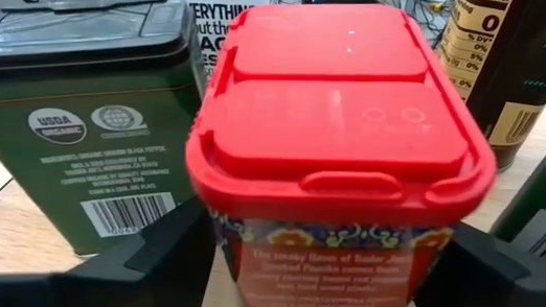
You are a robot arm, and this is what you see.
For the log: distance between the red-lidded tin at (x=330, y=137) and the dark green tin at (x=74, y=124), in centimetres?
My estimate is 7.1 centimetres.
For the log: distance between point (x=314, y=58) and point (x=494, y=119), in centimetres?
My estimate is 10.4 centimetres.
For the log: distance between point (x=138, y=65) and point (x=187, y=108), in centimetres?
My estimate is 1.6 centimetres.
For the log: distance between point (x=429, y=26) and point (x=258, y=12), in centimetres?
My estimate is 250.4 centimetres.
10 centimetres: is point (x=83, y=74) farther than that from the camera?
No.
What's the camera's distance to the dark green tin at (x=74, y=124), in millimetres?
Roughly 88 millimetres.
